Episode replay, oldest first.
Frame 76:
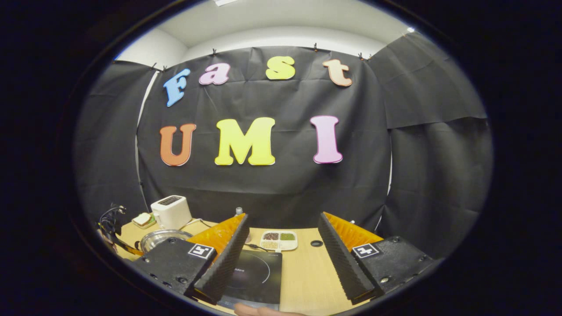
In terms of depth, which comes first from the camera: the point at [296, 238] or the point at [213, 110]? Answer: point at [296, 238]
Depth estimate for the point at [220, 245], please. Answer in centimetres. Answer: 7.9
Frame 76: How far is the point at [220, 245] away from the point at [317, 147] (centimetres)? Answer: 74.5
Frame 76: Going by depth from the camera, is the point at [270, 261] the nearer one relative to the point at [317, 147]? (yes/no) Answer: yes
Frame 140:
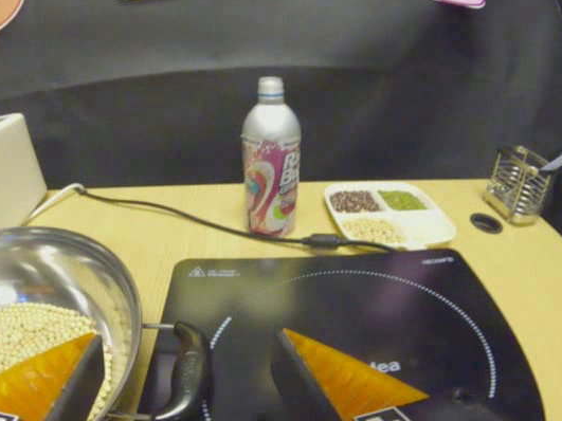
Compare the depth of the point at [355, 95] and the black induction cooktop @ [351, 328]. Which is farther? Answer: point at [355, 95]
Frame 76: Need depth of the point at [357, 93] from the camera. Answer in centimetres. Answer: 73.6
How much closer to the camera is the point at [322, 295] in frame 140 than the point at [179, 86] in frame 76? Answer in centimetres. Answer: 45.3
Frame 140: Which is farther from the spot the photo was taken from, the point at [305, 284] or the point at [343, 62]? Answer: point at [343, 62]
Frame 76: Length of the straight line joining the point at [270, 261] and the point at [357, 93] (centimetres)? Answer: 110.4
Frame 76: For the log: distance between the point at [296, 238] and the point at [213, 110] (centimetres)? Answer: 93.9
